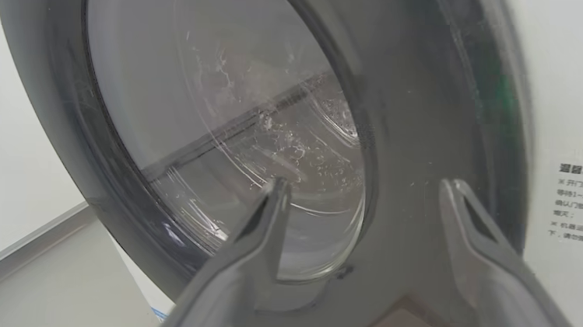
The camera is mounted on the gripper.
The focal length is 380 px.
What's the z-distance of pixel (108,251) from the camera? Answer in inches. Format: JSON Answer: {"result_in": 40.4}
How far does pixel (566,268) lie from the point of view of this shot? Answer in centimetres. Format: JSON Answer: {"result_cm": 17.9}
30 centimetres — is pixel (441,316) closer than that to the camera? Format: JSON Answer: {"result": true}
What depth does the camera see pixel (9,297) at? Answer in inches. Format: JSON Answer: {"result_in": 37.2}
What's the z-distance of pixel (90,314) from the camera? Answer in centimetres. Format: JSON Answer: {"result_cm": 83.0}
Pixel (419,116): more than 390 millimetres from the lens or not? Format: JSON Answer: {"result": false}
